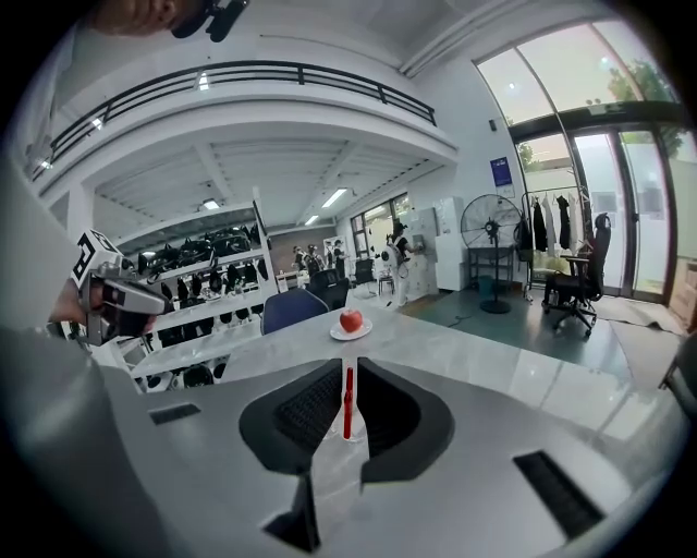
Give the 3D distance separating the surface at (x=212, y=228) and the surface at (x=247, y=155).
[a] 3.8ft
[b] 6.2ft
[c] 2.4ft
[a]
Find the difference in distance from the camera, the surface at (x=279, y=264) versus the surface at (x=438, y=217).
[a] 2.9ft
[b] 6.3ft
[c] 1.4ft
[b]
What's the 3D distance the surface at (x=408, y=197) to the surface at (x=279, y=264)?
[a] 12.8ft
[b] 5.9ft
[a]
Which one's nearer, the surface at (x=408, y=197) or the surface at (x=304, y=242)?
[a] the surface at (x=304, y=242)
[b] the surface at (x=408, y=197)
[b]
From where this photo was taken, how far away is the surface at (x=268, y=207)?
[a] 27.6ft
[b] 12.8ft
[b]
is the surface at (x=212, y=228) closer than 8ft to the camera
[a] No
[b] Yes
[b]
